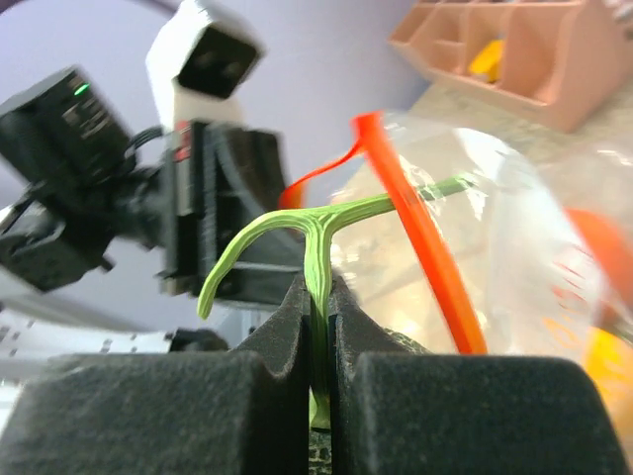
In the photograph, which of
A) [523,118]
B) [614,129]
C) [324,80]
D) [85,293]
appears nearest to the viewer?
[614,129]

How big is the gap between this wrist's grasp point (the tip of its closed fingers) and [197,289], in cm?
10.0

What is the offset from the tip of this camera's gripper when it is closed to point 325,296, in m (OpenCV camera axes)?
(0.002, 0.000, -0.032)

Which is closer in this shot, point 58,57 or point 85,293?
point 58,57

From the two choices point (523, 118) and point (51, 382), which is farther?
point (523, 118)

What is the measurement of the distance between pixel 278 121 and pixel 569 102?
1.345ft

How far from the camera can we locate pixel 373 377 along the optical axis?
1.32 inches

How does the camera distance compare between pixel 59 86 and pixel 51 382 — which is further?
pixel 59 86

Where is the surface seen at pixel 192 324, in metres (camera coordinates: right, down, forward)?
(-0.268, 0.166, 0.793)

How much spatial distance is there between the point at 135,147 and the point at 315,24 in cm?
41.5

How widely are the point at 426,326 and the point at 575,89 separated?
24.8 centimetres

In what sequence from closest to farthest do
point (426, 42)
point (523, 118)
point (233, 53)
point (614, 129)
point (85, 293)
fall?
point (233, 53) → point (614, 129) → point (523, 118) → point (426, 42) → point (85, 293)

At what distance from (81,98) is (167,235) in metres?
0.098

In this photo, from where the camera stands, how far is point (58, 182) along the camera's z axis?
235mm

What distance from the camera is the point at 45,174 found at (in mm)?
230

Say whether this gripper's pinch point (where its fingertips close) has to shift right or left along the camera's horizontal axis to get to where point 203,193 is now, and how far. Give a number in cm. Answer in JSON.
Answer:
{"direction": "left", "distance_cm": 6.4}

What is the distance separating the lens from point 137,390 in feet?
0.107

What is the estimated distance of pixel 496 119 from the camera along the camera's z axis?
44.5 centimetres

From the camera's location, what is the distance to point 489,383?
33 mm

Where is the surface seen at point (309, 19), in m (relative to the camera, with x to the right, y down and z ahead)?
(-0.020, -0.325, 0.560)

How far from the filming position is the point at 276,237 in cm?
20.9

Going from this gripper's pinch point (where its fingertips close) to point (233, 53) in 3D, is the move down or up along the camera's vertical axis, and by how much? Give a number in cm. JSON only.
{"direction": "up", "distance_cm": 11.8}

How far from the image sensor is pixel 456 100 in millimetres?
525

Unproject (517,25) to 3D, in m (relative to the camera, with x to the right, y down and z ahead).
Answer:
(0.189, -0.211, 0.371)

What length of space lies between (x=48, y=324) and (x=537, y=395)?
0.522 metres

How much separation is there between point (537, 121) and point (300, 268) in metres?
0.318

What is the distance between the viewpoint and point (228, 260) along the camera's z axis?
15.9 centimetres
